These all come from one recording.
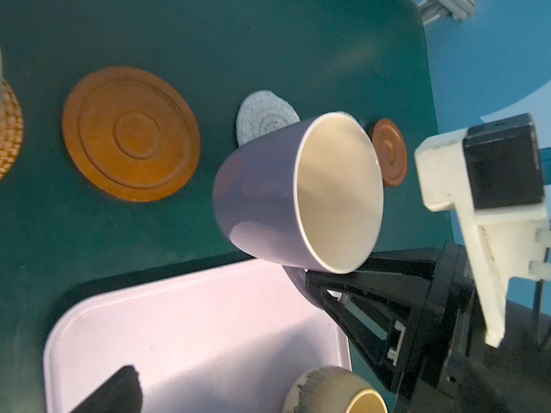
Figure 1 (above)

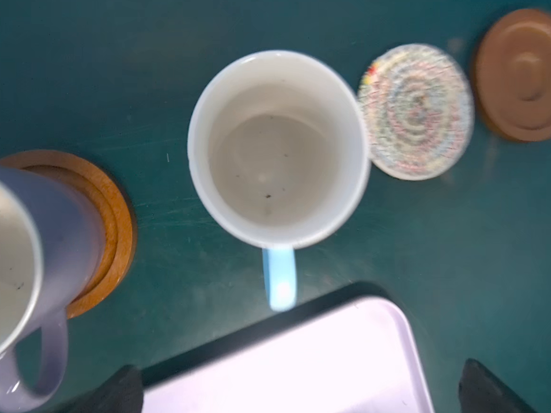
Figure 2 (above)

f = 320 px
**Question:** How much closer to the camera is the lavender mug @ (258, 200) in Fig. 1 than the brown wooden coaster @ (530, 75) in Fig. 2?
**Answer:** 110 mm

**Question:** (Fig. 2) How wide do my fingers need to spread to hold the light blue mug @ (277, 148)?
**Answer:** Approximately 82 mm

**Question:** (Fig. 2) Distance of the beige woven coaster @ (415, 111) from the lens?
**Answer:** Approximately 268 mm

